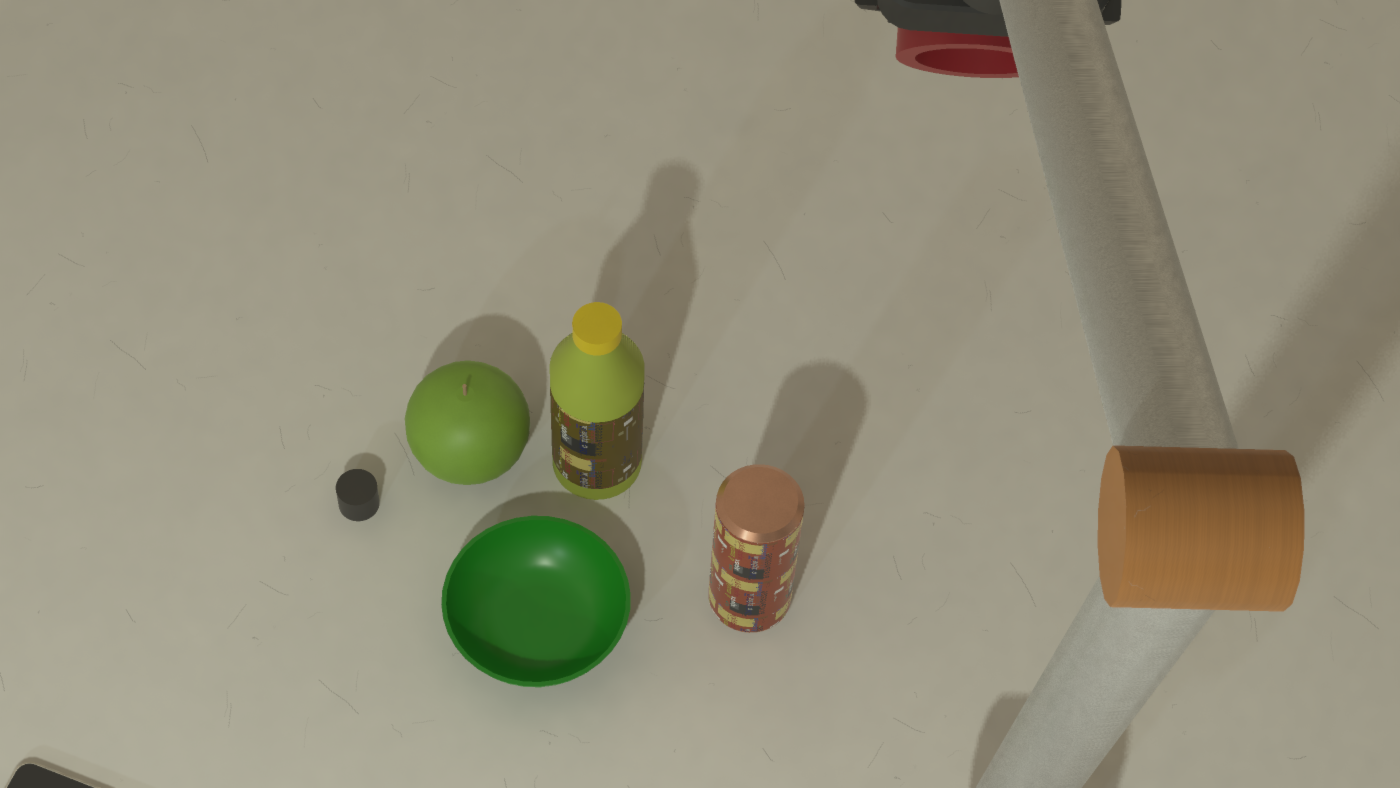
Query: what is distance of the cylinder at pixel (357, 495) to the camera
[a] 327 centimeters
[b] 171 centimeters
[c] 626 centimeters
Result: b
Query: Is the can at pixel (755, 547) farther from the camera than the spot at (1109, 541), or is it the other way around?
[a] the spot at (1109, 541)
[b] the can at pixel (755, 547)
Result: b
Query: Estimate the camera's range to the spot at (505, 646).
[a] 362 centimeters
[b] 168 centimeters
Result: b
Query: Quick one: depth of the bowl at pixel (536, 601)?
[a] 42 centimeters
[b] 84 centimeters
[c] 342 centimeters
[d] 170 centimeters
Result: d
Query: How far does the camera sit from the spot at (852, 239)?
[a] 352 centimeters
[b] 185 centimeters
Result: b
